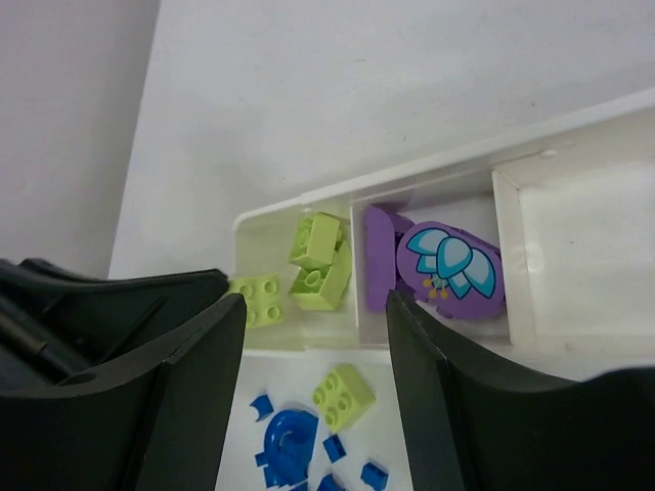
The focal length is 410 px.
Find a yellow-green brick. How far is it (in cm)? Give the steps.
Position in the image: (342, 398)
Endpoints: (320, 413), (364, 381)
Size in the image = √((364 - 320)² + (413 - 381)²) = 54 px
Actual size ≈ 3.7 cm
Depth = focal length · actual size / size in the image = 410 · 3.7 / 54 = 28.1 cm
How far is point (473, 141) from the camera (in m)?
0.24
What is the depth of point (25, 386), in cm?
18.9
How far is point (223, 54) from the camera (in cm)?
43.6
